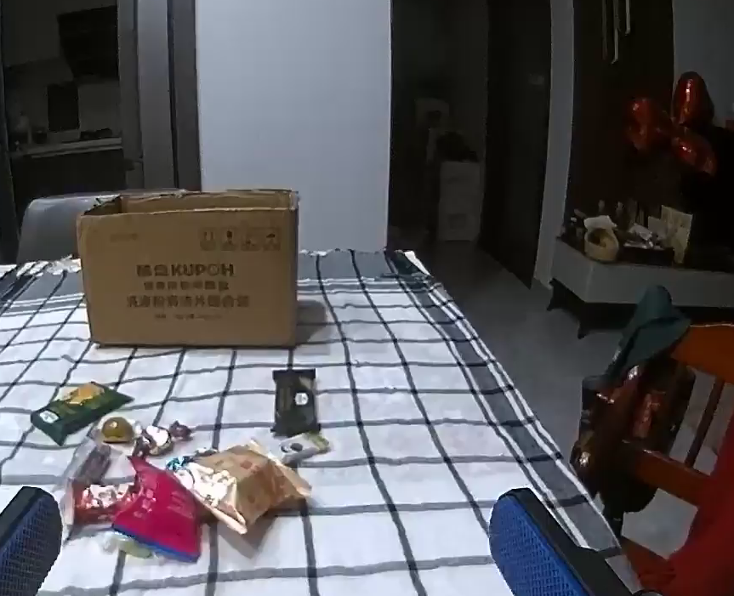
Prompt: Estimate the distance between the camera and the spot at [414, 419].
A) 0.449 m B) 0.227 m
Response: A)

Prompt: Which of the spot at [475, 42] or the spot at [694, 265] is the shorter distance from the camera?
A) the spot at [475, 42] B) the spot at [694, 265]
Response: B)

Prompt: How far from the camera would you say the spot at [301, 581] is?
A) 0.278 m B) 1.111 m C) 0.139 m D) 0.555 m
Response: A)

